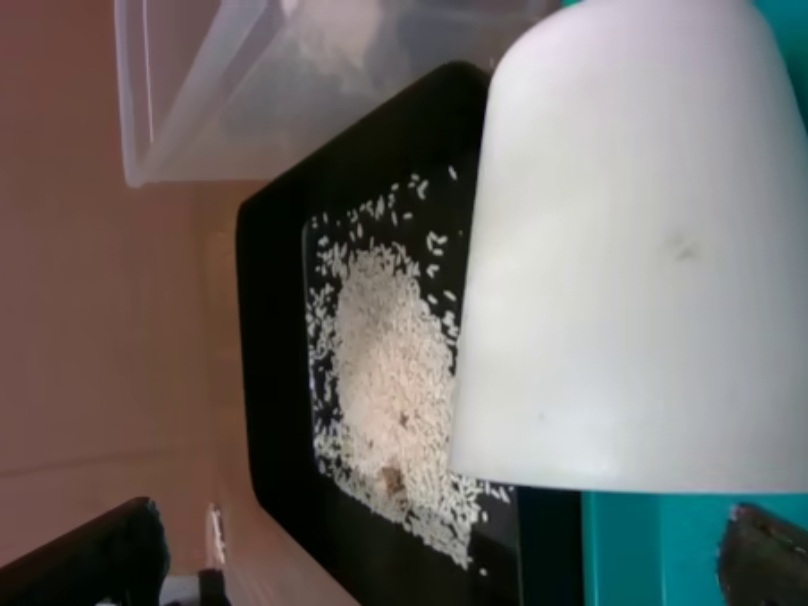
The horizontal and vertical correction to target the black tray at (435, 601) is 0.002 m to the left and 0.134 m down.
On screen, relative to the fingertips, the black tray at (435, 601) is lower.
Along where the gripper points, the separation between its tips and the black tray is 0.097 m.
